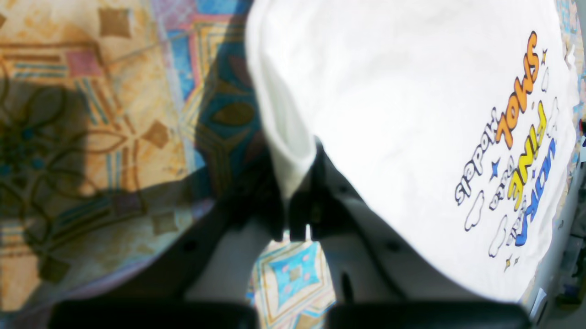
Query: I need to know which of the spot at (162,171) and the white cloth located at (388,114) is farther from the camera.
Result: The white cloth located at (388,114)
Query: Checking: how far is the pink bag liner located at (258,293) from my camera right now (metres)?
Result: I don't see a pink bag liner.
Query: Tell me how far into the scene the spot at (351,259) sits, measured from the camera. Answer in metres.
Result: 0.075 m
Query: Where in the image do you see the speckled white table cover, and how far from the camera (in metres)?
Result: I can't see the speckled white table cover here.
